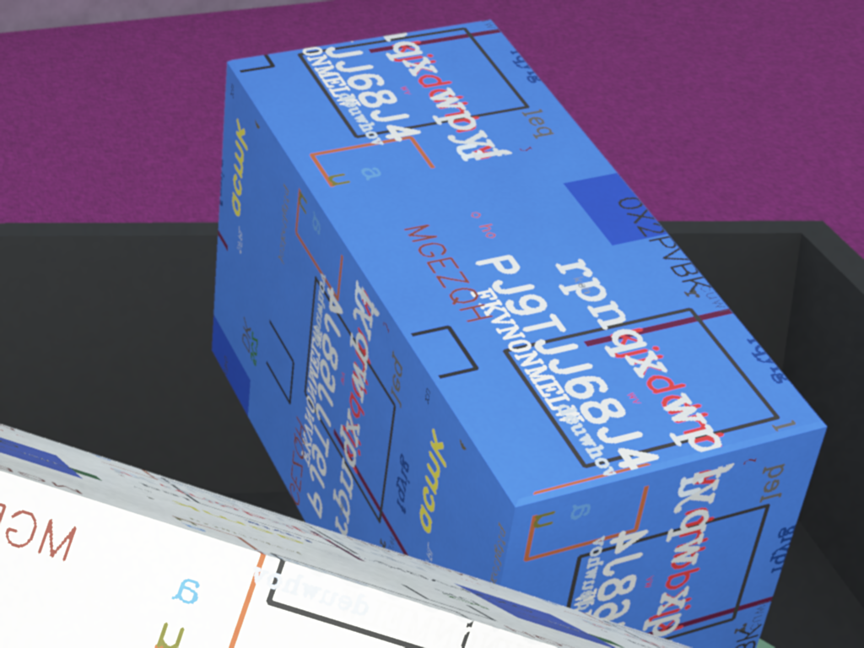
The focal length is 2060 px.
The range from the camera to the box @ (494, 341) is 34 cm.
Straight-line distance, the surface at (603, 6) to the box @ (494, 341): 432 cm.
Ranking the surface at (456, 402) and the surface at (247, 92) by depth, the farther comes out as the surface at (247, 92).
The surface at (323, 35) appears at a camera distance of 419 cm.
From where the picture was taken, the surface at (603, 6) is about 459 cm away.
